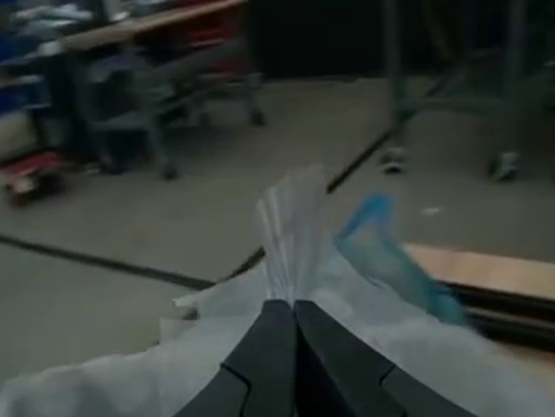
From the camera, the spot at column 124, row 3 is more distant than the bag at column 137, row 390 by 3.8 m.
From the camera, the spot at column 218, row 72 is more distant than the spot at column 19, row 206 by 0.6 m.
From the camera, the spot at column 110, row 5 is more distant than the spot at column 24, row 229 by 0.8 m.
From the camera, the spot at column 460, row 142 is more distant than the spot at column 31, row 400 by 2.9 m.
